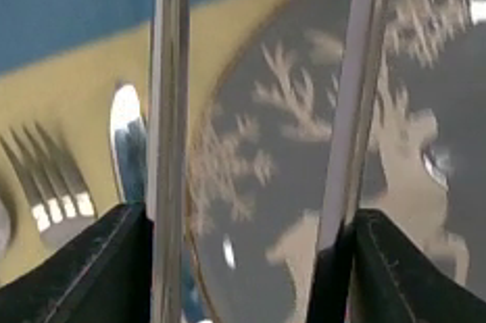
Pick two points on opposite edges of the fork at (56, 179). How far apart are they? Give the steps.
Physical size ≈ 2.5 cm
Edges: (24, 193), (77, 170)
Apparent size = sqrt((77 - 24)^2 + (193 - 170)^2) = 58 px
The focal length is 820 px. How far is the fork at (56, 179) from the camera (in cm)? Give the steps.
Distance = focal length * physical size / apparent size = 820 * 2.5 / 58 = 35.3 cm
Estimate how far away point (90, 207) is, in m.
0.349
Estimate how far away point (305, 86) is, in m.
0.329
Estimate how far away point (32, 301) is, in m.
0.097
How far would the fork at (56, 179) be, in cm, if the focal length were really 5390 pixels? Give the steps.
Distance = focal length * physical size / apparent size = 5390 * 2.5 / 58 = 232.3 cm
